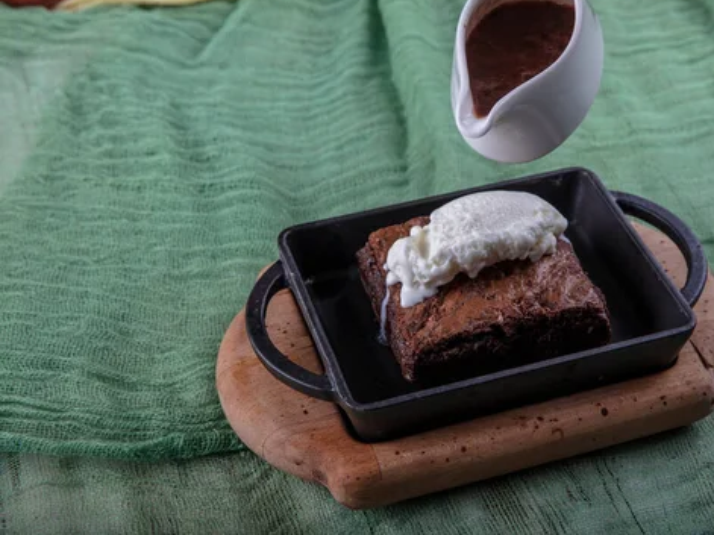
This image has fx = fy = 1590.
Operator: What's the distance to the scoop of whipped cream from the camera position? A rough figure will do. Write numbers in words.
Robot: sixty-seven centimetres
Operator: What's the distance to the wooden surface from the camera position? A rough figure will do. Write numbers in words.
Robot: sixty-five centimetres
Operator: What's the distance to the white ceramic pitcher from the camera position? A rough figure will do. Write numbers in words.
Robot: sixty-six centimetres
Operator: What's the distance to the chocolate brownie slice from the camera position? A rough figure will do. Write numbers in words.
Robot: sixty-six centimetres
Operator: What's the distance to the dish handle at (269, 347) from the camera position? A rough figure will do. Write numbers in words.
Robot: sixty-six centimetres
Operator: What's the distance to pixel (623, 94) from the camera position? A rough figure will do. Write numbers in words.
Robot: ninety-two centimetres
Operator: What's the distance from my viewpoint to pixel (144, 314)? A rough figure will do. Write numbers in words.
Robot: seventy-six centimetres
